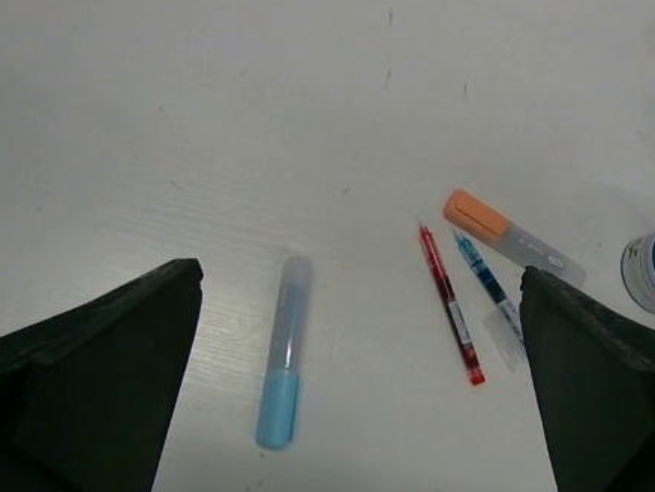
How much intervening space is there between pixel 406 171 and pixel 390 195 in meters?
0.024

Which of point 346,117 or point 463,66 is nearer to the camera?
point 346,117

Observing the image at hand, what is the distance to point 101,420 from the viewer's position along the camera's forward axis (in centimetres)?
10.4

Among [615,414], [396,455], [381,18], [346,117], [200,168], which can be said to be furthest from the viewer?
[381,18]

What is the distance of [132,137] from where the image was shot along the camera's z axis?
405mm

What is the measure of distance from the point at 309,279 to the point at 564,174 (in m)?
0.224

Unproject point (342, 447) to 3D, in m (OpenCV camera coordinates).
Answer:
(0.010, 0.126, 0.378)

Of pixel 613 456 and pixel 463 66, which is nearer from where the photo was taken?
pixel 613 456

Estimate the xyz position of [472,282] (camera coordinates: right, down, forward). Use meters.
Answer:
(0.105, 0.026, 0.420)

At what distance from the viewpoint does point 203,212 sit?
1.315ft

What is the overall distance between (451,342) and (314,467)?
0.122 m

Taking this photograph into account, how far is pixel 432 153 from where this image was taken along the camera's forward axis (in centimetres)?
44.0

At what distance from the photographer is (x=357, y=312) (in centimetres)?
40.1

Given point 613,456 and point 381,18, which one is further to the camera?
point 381,18

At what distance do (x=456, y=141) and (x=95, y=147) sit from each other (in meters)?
0.258

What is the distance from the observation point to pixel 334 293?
0.401 meters

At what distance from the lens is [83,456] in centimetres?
9.9

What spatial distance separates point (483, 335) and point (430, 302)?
4.4cm

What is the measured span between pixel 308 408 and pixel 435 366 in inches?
3.54

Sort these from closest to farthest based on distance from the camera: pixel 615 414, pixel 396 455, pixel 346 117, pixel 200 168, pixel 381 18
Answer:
pixel 615 414
pixel 396 455
pixel 200 168
pixel 346 117
pixel 381 18

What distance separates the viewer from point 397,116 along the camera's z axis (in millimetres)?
444

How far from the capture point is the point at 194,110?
1.370 feet

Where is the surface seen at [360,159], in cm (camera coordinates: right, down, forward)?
(2.5, -6.3, 42.9)
